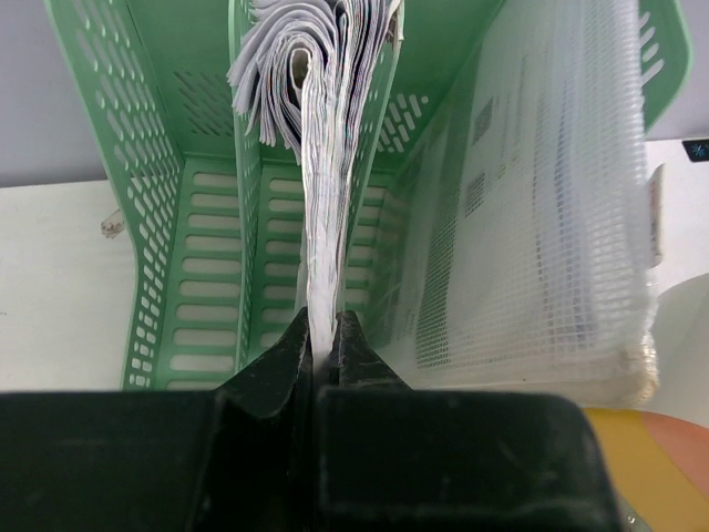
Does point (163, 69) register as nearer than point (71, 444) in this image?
No

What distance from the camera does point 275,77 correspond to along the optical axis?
120 millimetres

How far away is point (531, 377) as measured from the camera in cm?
14.6

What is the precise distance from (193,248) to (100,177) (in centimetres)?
12.9

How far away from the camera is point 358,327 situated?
0.124 meters

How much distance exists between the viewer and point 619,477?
0.309m

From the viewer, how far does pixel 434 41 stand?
0.989 ft

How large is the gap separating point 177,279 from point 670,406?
15.68 inches

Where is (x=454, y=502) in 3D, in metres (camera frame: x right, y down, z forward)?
(0.007, 0.016, 0.029)

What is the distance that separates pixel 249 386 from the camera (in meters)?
0.082

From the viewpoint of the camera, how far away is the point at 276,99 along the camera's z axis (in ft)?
0.401

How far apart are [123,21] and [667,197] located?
62.1 cm

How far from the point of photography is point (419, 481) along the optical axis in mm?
30

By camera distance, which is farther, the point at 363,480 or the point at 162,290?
the point at 162,290

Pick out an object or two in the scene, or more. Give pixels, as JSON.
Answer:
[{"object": "see-through mesh pouch", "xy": [554, 222]}]

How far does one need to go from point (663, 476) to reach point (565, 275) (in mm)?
227

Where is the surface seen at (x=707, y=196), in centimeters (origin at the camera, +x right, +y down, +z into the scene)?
(47.1, -9.6, 56.0)
